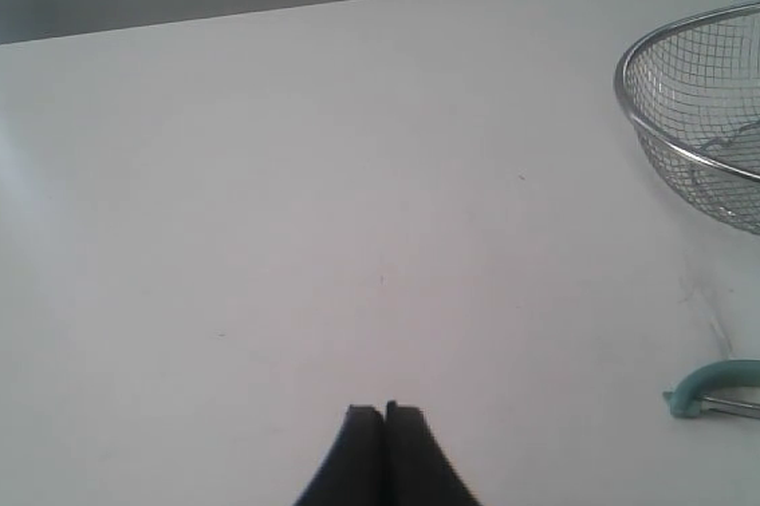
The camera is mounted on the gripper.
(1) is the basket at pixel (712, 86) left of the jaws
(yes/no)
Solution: no
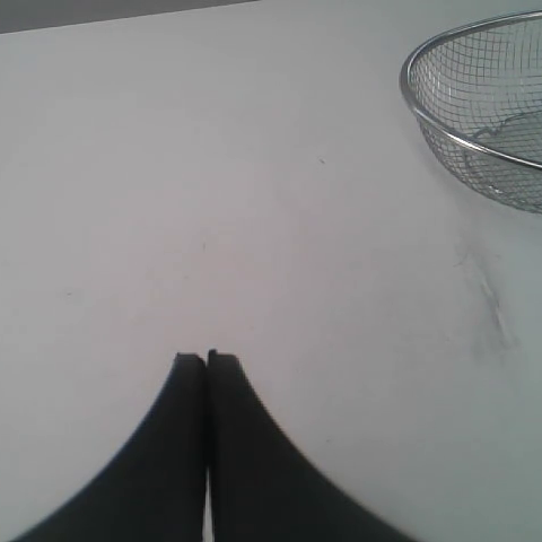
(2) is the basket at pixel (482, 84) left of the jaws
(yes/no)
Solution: no
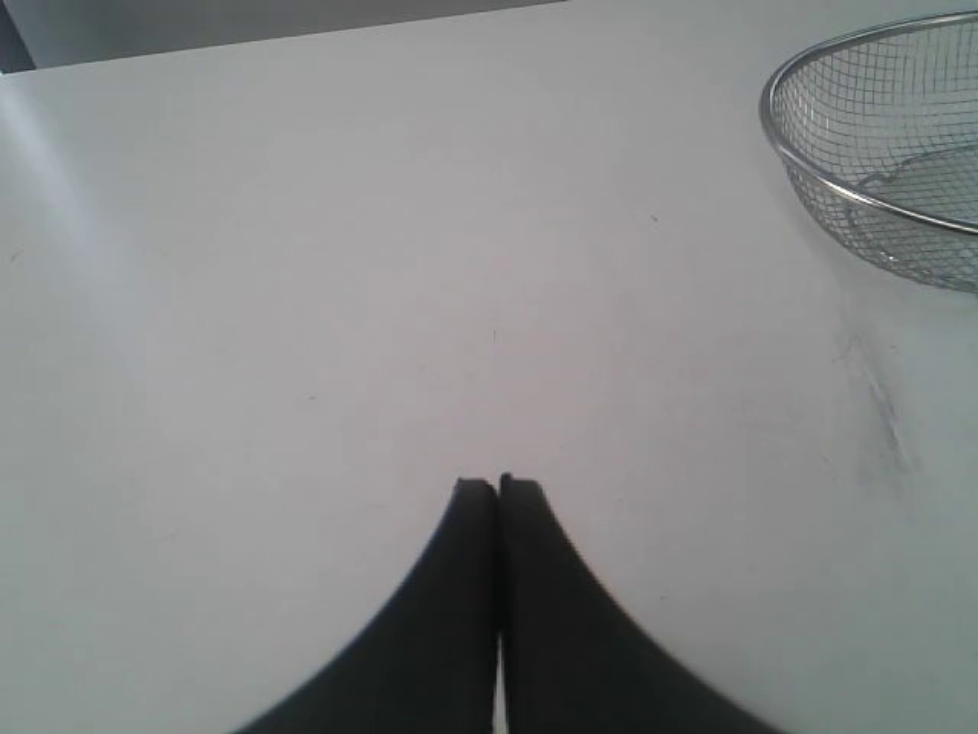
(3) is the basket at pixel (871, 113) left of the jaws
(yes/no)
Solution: no
